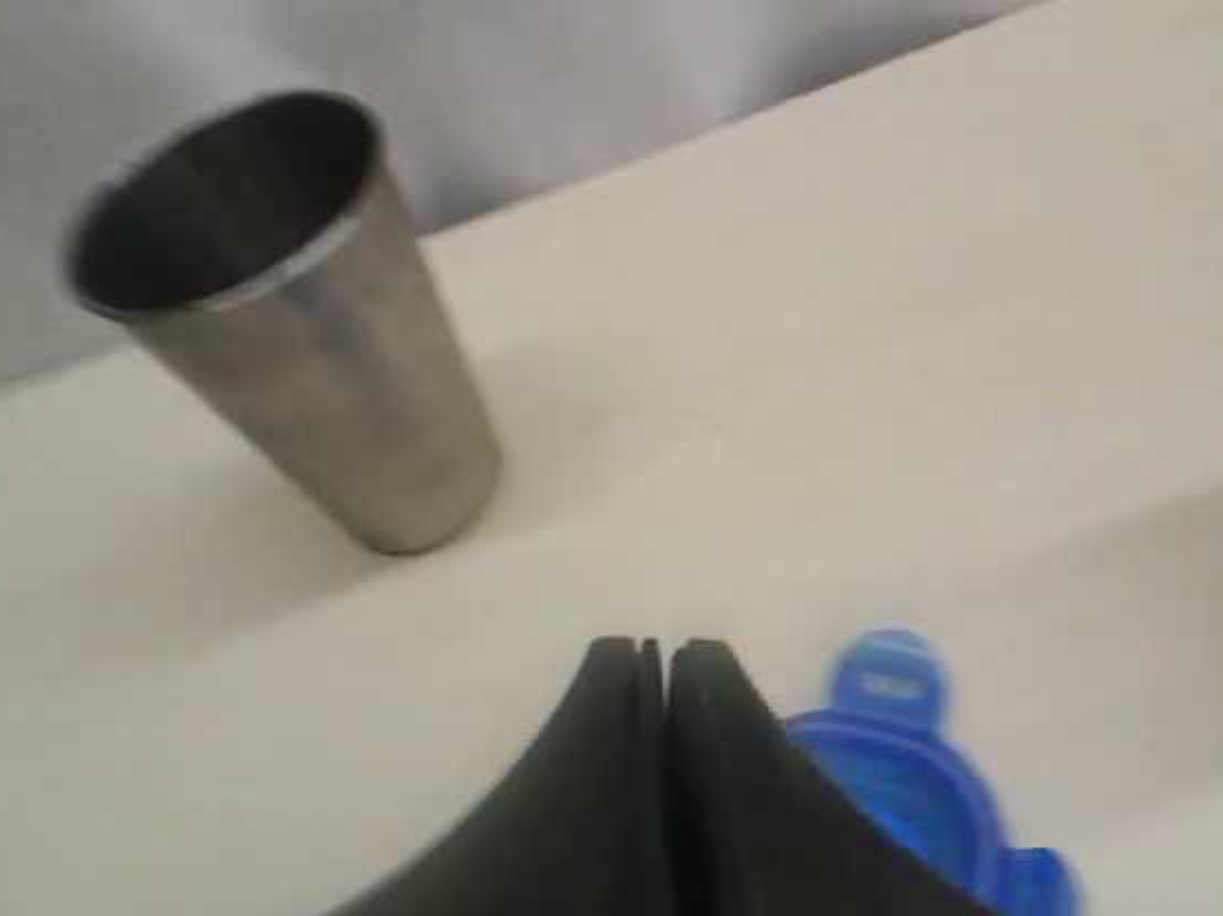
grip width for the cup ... 7.7 centimeters.
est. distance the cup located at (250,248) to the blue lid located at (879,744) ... 24.3 centimeters.
